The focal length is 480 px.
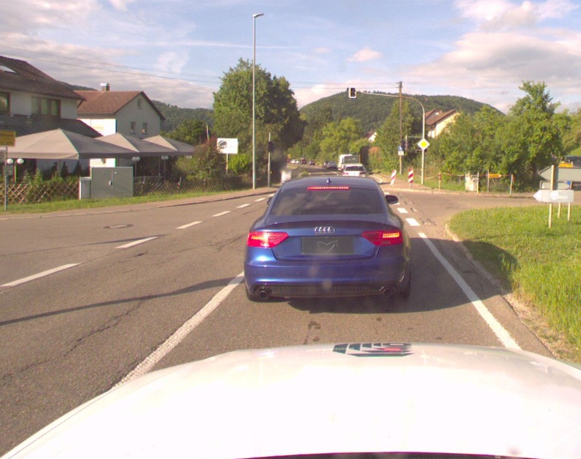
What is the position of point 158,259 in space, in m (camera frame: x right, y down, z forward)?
(-2.11, 0.45, 8.63)

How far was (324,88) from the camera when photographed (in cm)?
4713

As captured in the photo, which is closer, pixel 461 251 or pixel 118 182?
pixel 461 251

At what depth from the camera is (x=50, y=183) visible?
81.3ft

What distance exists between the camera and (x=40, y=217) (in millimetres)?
19810

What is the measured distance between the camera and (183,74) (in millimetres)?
44802

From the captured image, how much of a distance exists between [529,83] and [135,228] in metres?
23.1

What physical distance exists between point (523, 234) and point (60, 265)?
8.45 metres

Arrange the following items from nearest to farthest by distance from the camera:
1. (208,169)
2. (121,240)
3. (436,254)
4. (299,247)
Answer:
(299,247) < (436,254) < (121,240) < (208,169)

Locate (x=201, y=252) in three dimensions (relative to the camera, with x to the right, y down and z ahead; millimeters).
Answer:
(-1506, 355, 9095)

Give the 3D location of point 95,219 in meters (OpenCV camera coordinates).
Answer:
(-6.33, -0.46, 17.47)

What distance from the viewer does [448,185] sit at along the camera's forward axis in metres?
28.2

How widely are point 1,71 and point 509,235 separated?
134 feet

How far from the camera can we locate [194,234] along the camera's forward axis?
11.8 meters

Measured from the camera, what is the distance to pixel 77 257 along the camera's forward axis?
955 centimetres

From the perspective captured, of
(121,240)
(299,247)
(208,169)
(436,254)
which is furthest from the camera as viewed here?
(208,169)

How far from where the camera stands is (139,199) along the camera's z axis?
2306 centimetres

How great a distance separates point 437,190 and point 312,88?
25557 mm

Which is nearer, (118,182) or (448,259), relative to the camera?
(448,259)

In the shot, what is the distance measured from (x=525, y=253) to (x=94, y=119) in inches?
2040

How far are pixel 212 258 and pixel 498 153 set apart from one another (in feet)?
72.6

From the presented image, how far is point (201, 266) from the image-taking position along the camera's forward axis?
7771mm

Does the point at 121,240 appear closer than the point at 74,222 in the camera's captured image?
Yes
